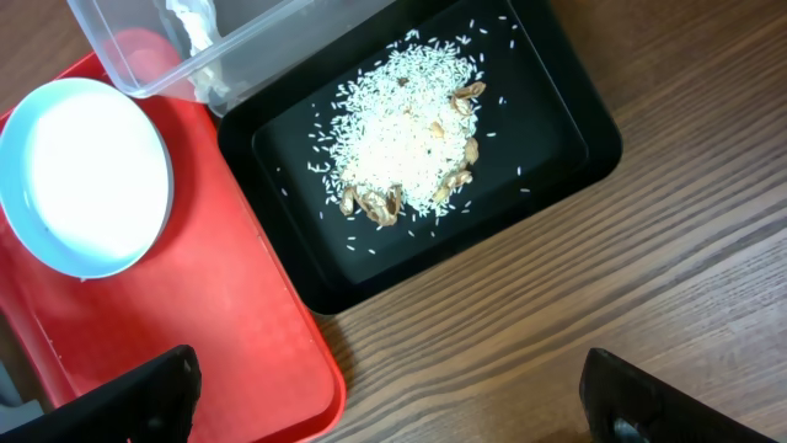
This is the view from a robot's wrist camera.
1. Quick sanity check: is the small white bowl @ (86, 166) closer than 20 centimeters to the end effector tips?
No
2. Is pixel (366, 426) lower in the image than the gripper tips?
Yes.
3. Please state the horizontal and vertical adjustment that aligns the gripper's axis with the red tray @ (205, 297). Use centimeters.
Aligning the claw with the red tray @ (205, 297) in the gripper frame takes 17.8 centimeters to the left and 15.5 centimeters down.
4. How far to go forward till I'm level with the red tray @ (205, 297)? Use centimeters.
That'd be 24.4 centimeters.
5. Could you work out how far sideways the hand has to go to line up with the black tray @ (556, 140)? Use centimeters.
Something like 13.2 centimeters to the right.
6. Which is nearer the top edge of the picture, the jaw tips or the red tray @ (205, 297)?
The red tray @ (205, 297) is nearer the top of the picture than the jaw tips.
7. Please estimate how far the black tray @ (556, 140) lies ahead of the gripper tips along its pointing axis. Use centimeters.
Around 24.5 centimeters forward.
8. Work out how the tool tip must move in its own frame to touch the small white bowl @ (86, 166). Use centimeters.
The hand-frame displacement from the fingertips to the small white bowl @ (86, 166) is 29.7 centimeters to the left, 4.1 centimeters down and 29.8 centimeters forward.
